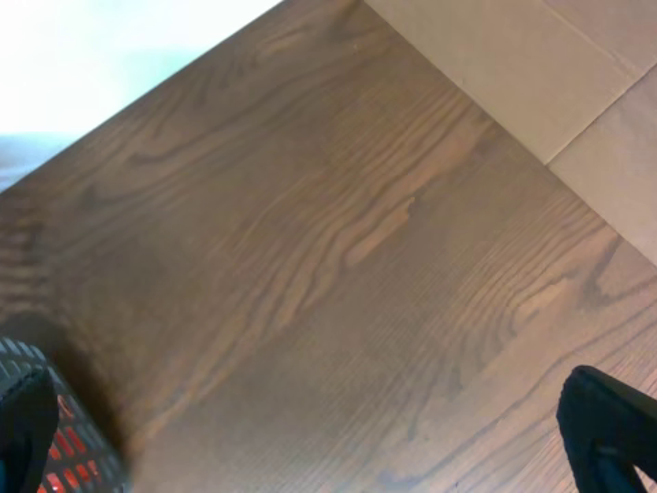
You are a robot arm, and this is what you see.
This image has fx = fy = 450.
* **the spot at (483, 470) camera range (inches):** 18.4
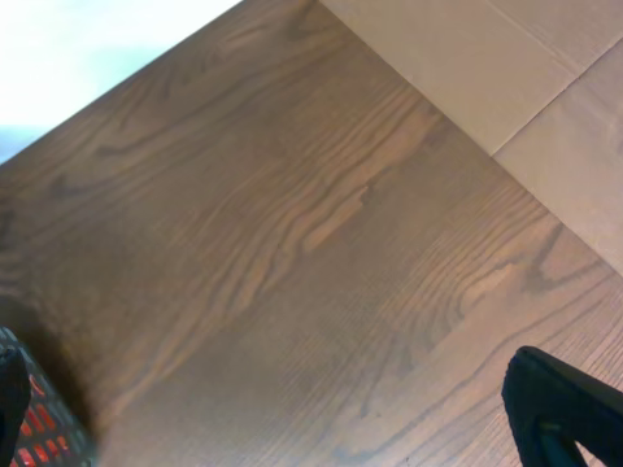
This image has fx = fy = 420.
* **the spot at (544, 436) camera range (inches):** 3.6
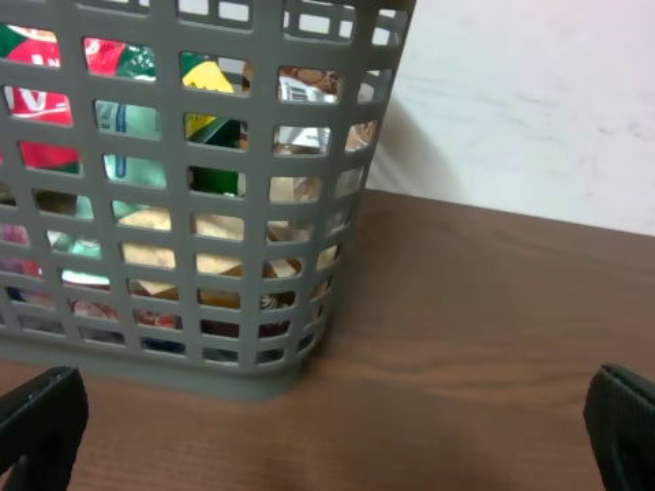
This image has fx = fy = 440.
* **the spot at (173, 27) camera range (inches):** 6.2
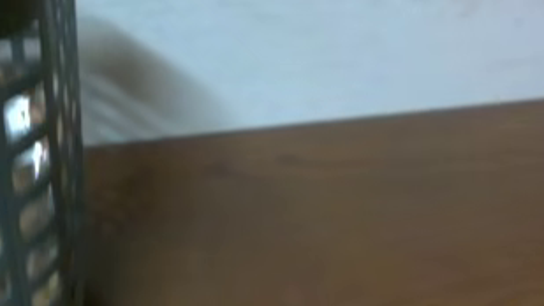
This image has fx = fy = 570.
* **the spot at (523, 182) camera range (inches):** 22.4
